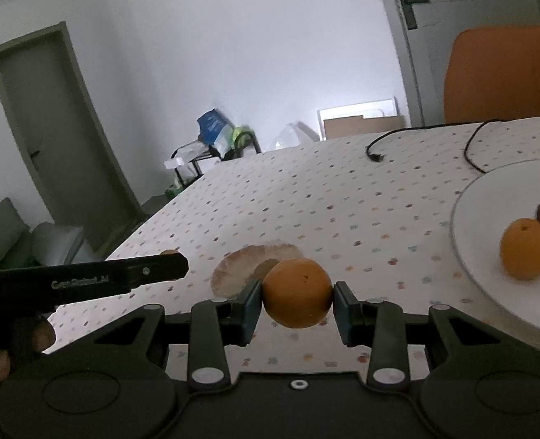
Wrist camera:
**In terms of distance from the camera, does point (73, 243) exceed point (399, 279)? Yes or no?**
Yes.

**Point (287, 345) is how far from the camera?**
0.20 m, roughly.

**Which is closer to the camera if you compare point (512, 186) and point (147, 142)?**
Point (512, 186), by the look of it.

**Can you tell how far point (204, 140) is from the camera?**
Point (204, 140) sits about 1.96 m away.

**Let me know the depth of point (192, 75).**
1.92 m from the camera.

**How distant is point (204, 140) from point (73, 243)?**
Just about 1.05 m.

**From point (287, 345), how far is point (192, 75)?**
approx 2.11 m

